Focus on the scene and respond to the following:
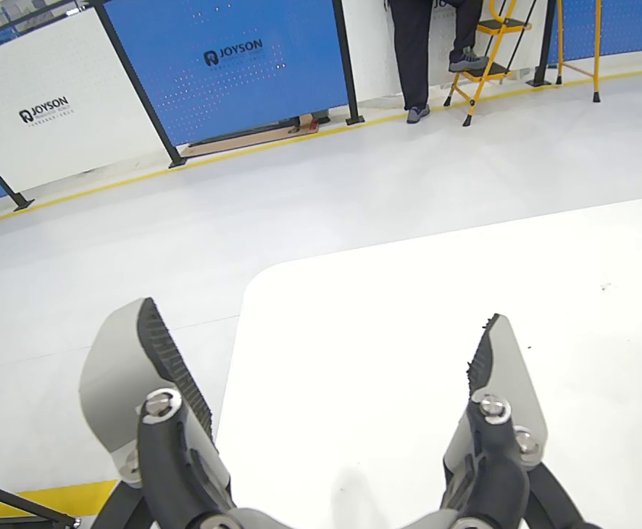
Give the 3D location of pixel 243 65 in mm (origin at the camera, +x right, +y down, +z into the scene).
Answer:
(-508, -1312, 2493)

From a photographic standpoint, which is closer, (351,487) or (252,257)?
(351,487)

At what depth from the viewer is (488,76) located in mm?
2194

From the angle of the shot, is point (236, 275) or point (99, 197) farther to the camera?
point (99, 197)

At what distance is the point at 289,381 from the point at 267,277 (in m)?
0.16

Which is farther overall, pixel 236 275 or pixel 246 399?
pixel 236 275

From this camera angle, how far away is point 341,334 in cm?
34.9

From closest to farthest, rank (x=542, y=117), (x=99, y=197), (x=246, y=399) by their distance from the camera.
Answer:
(x=246, y=399)
(x=542, y=117)
(x=99, y=197)

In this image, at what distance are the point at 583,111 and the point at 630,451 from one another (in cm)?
263.9

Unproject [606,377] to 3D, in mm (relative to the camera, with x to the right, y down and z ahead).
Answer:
(234, 90, 253)

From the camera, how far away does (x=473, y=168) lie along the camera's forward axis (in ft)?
6.15

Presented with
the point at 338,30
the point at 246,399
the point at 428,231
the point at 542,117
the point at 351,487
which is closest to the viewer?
the point at 351,487

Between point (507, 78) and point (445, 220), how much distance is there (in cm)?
195.8

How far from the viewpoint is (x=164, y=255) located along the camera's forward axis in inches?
73.27

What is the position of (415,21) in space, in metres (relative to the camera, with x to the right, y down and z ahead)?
(0.572, -1.472, 2.228)

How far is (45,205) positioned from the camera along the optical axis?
280.6cm

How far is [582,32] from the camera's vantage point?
2.42 m

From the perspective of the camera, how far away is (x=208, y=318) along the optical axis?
1422 millimetres

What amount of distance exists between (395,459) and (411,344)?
0.11 m

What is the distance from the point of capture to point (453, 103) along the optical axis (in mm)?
2647

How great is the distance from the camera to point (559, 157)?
70.71 inches

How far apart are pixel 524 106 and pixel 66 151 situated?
324.7 cm

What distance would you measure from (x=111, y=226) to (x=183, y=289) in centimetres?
98.4
